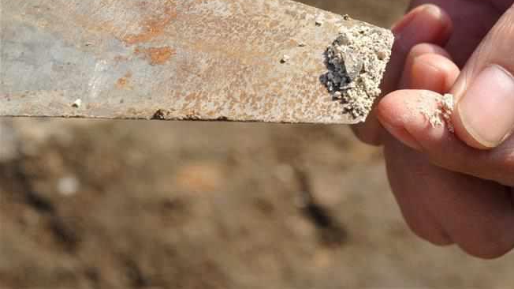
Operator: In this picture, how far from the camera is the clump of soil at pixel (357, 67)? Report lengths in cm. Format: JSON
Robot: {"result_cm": 23.8}
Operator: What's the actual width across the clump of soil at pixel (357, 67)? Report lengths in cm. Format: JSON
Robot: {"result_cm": 1.3}
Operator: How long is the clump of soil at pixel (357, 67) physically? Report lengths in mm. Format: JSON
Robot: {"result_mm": 19}
